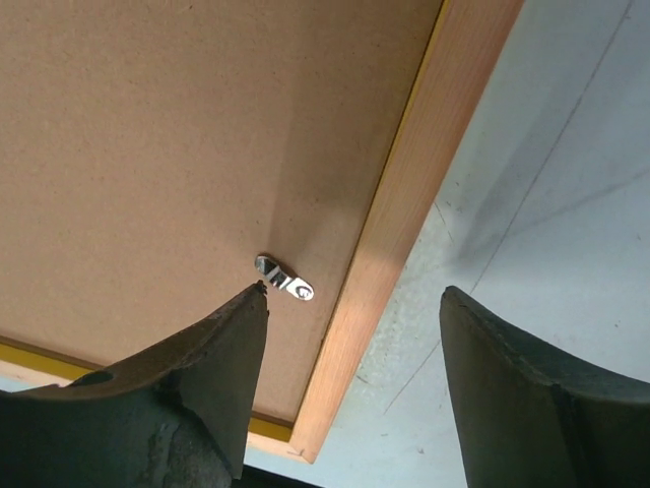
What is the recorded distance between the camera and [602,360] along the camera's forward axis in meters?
0.163

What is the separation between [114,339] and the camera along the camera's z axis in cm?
19.9

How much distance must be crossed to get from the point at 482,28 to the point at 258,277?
0.341 feet

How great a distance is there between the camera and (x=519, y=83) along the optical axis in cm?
11.3

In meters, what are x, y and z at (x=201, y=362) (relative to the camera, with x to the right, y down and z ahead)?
(-0.024, 0.023, 0.087)

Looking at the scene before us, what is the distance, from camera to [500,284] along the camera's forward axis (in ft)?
0.499

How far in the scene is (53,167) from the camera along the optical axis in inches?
5.85

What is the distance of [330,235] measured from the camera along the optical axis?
5.54 inches

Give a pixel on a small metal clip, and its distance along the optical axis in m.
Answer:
(285, 278), 0.154 m

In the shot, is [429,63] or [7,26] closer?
[429,63]

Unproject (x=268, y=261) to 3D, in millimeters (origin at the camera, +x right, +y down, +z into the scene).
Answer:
(-19, 6, 151)

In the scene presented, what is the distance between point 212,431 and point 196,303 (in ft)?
0.274

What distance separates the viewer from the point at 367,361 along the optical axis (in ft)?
0.625

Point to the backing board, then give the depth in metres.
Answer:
[146,132], 0.134 metres

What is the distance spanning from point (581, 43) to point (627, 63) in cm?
1.3

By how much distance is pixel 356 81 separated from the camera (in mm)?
113

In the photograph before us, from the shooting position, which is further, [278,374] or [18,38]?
[278,374]

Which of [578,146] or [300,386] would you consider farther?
[300,386]

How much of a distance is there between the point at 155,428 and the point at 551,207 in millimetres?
121
